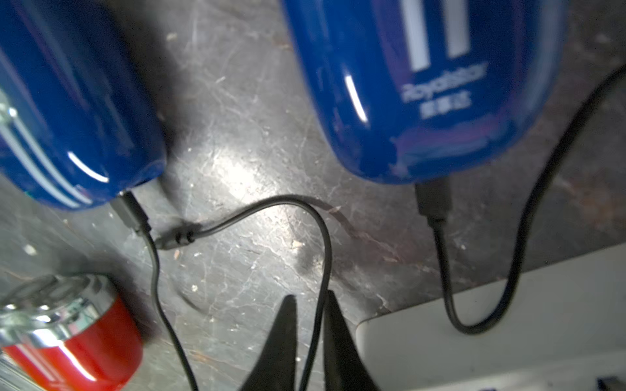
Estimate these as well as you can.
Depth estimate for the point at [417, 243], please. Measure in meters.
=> 0.09
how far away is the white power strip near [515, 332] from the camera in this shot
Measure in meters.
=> 0.08
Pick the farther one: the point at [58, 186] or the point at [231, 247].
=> point at [231, 247]
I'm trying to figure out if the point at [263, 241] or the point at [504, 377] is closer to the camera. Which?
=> point at [504, 377]
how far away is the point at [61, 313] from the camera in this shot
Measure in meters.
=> 0.11
